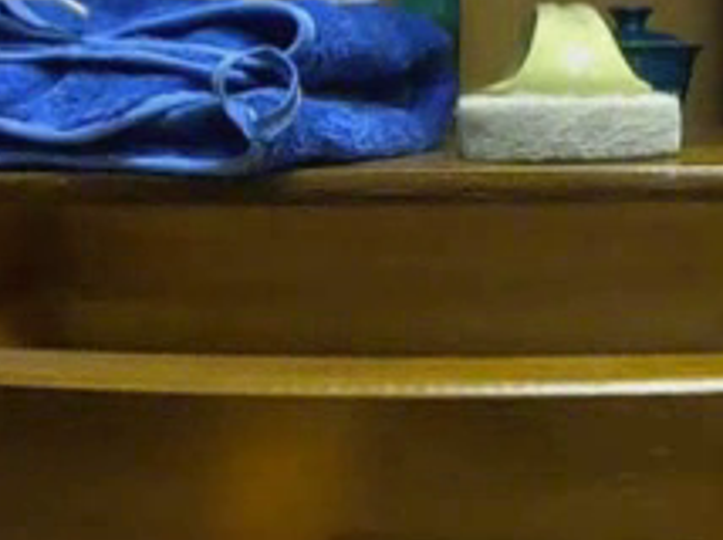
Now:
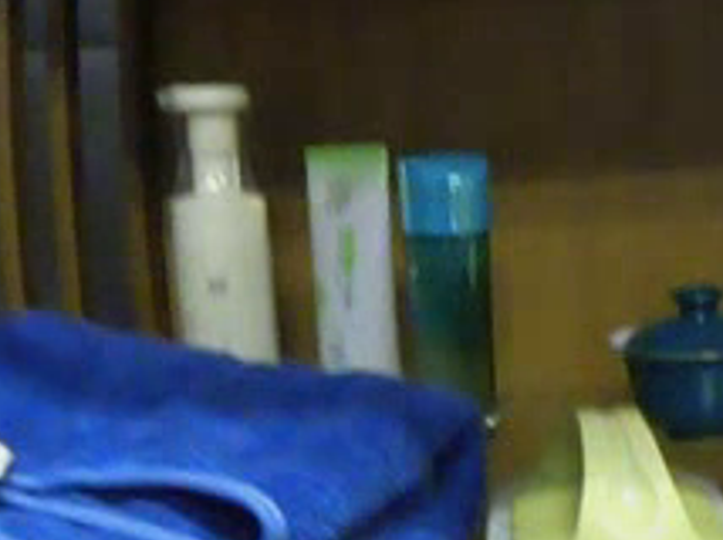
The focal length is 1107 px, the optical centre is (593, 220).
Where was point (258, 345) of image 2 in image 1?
hidden
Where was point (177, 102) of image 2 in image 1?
out of view
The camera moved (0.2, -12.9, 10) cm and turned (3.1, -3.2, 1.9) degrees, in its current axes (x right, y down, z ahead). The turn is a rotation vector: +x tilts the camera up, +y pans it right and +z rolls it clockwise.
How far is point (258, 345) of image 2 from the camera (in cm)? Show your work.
In image 1: hidden, so can't triangulate
Depth ≈ 46.5 cm
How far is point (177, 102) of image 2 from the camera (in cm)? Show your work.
In image 1: out of view, so can't triangulate
Depth ≈ 45.1 cm
